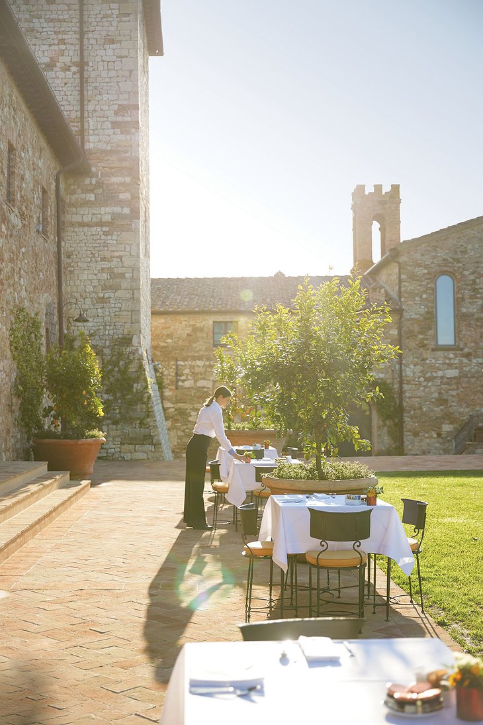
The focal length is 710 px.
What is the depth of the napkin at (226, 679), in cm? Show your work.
Endpoints: (188, 681), (264, 675)
Physical span ≈ 22.8 cm
Span in the image = √((264 - 188)² + (681 - 675)²) = 76 px
Distance = focal length · physical span / span in the image = 710 · 22.8 / 76 = 213.0 cm
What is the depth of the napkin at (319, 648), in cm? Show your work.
Endpoints: (300, 650), (339, 651)
Physical span ≈ 12.9 cm
Span in the image = √((339 - 300)² + (651 - 650)²) = 39 px
Distance = focal length · physical span / span in the image = 710 · 12.9 / 39 = 234.8 cm
